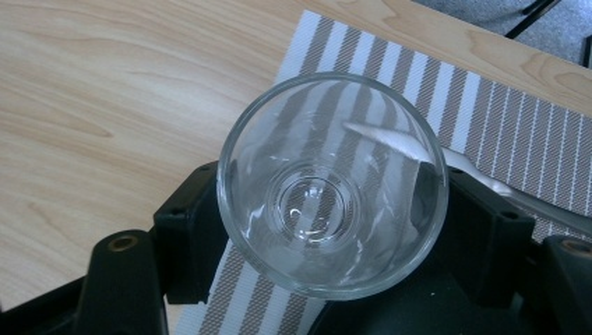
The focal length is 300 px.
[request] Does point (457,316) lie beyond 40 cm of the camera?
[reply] Nope
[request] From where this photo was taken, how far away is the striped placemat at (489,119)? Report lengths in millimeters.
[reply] About 235 mm
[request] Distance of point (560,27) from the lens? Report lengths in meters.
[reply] About 1.098 m
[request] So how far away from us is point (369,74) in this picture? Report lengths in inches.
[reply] About 9.2 in
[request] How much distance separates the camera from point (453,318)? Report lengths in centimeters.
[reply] About 19.5 cm
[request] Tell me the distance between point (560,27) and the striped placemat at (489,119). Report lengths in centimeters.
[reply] About 127.9 cm
